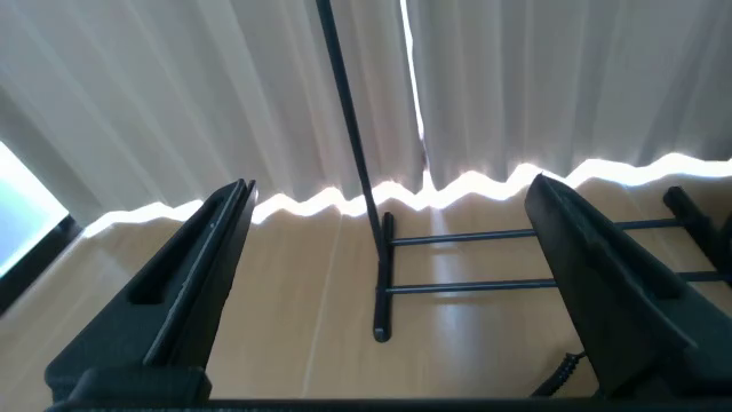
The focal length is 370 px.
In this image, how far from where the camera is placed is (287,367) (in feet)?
2.919

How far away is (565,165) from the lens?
43.11 inches

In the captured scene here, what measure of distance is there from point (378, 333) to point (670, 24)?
3.129 feet

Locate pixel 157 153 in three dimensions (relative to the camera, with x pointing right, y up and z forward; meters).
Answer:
(-0.698, 0.165, 1.285)

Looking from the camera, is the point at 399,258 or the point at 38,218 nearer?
the point at 399,258

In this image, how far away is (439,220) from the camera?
3.758 feet

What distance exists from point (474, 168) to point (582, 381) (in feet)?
2.114

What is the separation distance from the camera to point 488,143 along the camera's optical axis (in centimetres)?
108.9

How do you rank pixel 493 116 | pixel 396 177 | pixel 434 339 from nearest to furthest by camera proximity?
pixel 434 339
pixel 493 116
pixel 396 177

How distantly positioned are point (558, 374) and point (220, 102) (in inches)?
42.98

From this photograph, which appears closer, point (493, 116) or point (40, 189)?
point (493, 116)

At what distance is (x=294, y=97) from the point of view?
1074mm

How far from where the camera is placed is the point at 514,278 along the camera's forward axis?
932mm

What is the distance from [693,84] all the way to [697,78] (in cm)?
1.5

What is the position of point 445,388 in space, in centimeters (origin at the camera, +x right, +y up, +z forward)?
(17.2, -38.4, 77.3)

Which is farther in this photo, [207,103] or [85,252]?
[85,252]

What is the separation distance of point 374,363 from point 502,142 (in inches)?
26.97

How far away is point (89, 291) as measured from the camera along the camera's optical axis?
128.3 cm

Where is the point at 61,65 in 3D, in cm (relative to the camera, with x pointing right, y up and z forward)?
(-87.2, 39.5, 109.4)

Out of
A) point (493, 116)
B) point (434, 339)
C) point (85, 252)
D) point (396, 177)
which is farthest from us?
point (85, 252)

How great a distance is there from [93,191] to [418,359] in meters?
1.407

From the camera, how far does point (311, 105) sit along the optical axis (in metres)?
1.085

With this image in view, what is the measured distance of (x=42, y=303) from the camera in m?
1.283
